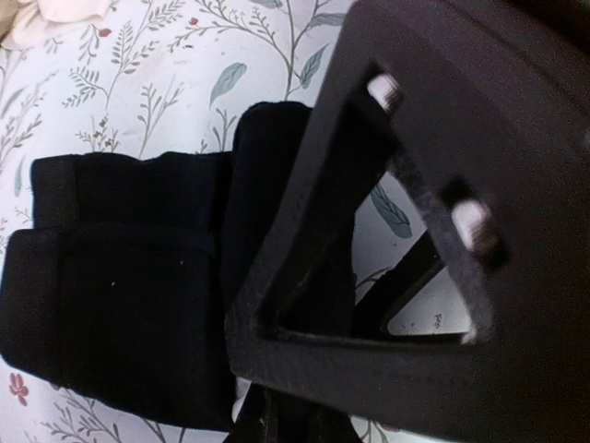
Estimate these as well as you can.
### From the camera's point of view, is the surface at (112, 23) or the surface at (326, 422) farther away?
the surface at (112, 23)

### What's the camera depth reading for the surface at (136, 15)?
0.147 meters

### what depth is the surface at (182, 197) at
0.102 meters

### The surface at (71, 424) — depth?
0.096 meters

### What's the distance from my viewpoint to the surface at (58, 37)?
0.147 meters

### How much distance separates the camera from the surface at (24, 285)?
0.083 meters

